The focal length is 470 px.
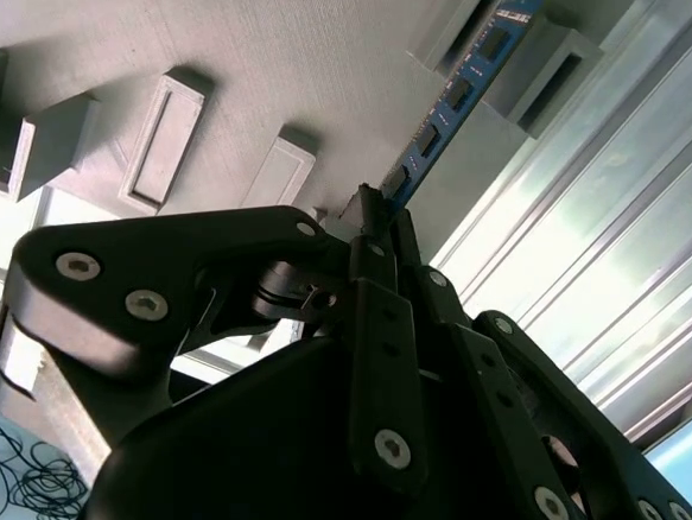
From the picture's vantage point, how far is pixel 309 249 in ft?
0.365

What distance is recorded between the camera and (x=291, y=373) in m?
0.081

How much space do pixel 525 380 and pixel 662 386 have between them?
22.7 centimetres

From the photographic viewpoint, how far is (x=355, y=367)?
8.0 cm

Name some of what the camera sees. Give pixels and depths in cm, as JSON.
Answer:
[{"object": "grey fixture", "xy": [179, 100], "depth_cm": 17.5}]

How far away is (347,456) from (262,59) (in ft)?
0.507

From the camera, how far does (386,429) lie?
70mm

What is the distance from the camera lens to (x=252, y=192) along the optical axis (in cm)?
19.6

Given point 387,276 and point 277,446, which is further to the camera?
point 387,276

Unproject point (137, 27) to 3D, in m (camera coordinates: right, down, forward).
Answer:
(-0.077, -0.086, 0.171)

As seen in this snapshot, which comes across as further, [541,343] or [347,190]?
[541,343]

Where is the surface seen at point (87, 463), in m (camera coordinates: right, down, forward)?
(-0.037, 0.029, 0.067)

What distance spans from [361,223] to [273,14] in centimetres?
8.8

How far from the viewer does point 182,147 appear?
185 millimetres

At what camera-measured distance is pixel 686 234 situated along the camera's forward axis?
0.224 m

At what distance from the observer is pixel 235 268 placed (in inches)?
3.92

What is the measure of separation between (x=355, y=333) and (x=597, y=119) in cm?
16.6

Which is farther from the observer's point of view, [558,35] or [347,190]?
[347,190]
